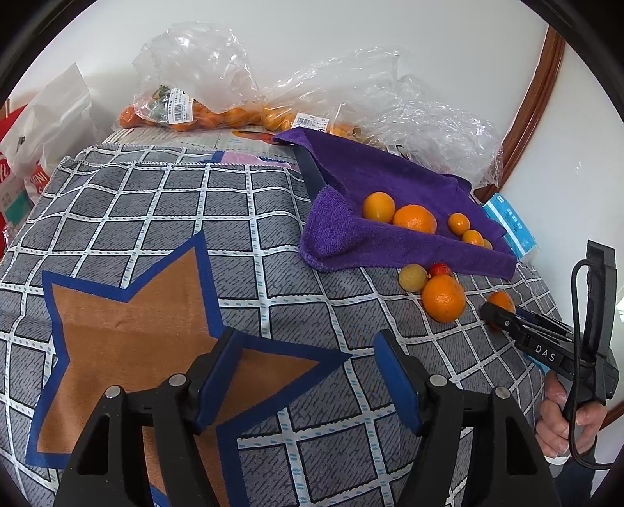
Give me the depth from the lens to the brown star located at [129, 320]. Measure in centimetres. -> 10 centimetres
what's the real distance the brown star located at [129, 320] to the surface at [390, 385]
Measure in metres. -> 0.13 metres
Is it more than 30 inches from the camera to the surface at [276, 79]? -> nope
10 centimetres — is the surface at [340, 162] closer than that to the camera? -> nope
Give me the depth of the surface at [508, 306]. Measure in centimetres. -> 18 centimetres
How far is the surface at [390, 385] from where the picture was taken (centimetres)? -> 9 centimetres
